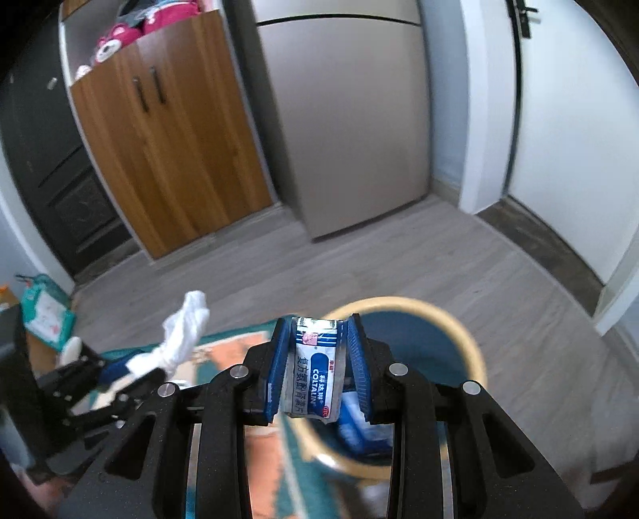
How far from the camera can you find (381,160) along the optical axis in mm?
782

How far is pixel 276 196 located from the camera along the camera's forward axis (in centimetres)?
99.0

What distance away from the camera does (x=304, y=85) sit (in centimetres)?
53.9

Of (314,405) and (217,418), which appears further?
(314,405)

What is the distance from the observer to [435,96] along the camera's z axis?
2.386 ft

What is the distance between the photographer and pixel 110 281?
1014 mm

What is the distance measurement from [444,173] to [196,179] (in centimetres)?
101.0

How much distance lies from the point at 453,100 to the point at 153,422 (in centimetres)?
106.1

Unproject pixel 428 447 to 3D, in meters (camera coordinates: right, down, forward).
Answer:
(0.027, 0.046, 0.044)

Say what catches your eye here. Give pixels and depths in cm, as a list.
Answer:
- blue-and-white packet (315, 371): 11.4 cm

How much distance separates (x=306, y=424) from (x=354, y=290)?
1.651 feet

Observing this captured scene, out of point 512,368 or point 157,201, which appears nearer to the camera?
point 512,368

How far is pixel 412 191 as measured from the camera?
934 millimetres

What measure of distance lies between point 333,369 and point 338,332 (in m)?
0.019

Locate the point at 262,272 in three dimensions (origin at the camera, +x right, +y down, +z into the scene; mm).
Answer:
(-201, 28, 849)

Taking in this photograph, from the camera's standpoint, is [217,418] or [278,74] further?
[278,74]

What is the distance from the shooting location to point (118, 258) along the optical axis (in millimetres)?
1167

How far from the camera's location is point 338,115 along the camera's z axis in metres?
0.629
